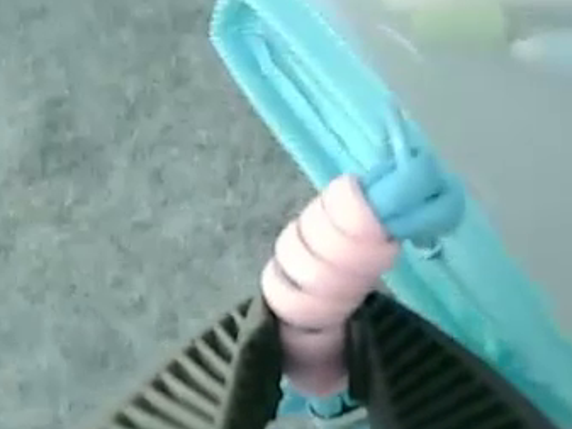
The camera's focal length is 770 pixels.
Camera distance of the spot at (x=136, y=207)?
Its depth is about 24.5 centimetres.
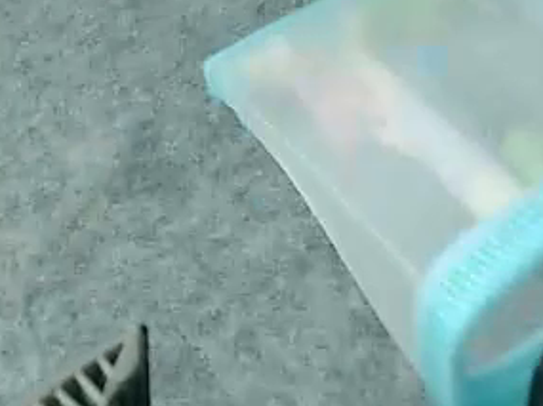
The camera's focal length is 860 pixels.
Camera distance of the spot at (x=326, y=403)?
Its depth is about 23.5 centimetres.
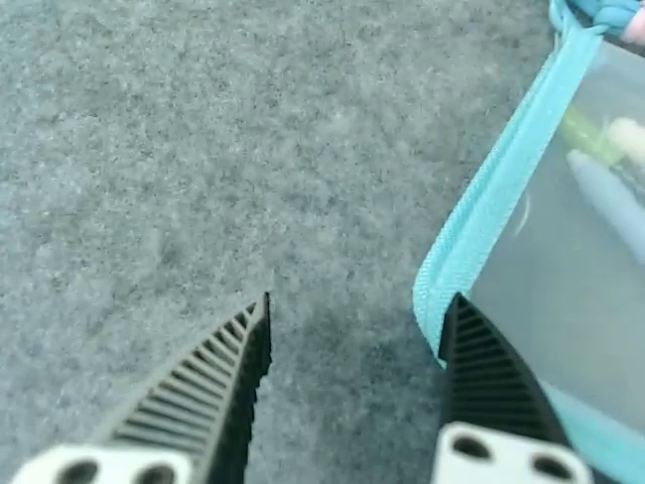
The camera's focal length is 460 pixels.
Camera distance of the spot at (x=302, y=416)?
Its depth is about 16.1 centimetres.
